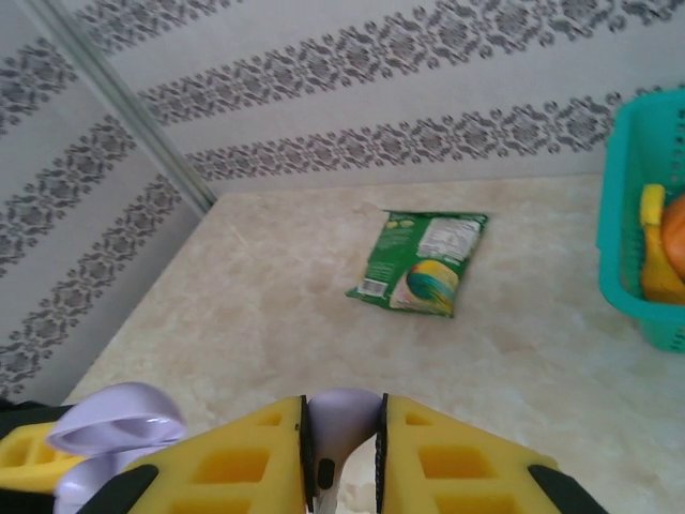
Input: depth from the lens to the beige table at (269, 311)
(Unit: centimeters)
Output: Roughly 58.4 centimeters.
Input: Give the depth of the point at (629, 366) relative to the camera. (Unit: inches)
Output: Roughly 14.0 inches.
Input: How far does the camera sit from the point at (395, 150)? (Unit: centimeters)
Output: Roughly 60.8 centimeters.
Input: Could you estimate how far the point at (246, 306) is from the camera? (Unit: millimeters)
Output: Roughly 608 millimeters.
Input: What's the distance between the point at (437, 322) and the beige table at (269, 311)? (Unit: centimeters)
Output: Roughly 23.9 centimeters.
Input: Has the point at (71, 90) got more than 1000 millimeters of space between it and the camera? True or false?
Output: False.
